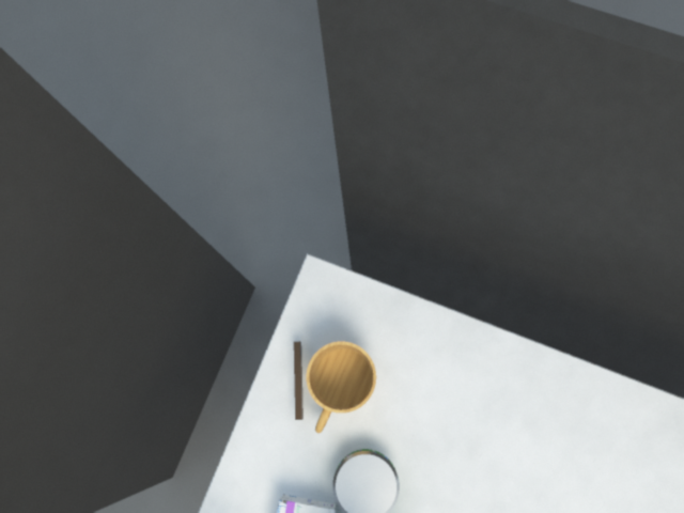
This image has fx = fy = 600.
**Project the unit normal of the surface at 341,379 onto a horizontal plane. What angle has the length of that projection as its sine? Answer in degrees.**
0

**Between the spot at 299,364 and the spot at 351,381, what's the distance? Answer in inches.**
2.9

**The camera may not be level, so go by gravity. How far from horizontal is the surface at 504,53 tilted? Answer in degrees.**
90

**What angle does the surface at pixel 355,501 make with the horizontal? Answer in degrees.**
0

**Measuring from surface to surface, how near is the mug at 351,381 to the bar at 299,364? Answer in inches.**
0.5

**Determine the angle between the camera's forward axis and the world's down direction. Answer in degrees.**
13

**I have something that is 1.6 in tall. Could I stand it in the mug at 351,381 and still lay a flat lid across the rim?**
Yes.

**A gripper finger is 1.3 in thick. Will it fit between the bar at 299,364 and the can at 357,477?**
Yes.

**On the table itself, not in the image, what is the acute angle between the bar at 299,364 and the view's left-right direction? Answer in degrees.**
88

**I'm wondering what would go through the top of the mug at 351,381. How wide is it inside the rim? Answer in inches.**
3.2

